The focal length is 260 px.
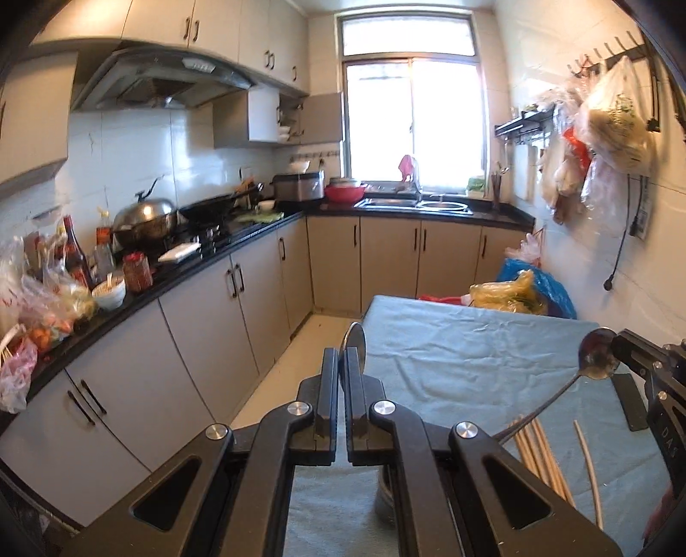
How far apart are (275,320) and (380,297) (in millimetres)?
908

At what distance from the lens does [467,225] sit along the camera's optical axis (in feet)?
4.479

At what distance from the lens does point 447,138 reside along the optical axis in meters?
1.695

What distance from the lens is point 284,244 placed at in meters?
1.437

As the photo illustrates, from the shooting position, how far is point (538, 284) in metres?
0.840

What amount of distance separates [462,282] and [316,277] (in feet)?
3.240

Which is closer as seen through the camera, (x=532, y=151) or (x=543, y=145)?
(x=543, y=145)

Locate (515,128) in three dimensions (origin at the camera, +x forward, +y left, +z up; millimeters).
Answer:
(1105, -1044, 949)

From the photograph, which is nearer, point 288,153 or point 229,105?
point 229,105

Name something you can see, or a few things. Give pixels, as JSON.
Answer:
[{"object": "metal spoon", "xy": [354, 343]}]

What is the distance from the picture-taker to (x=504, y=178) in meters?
1.543

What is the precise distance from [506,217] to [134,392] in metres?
1.982

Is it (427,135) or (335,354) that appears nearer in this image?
(335,354)

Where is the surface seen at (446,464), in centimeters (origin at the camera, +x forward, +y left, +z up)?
(6.1, -3.1, -5.3)

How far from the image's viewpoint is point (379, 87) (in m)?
1.691

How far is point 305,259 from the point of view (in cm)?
173.3

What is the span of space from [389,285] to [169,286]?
1.308 m

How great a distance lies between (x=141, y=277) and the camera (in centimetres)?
61.6
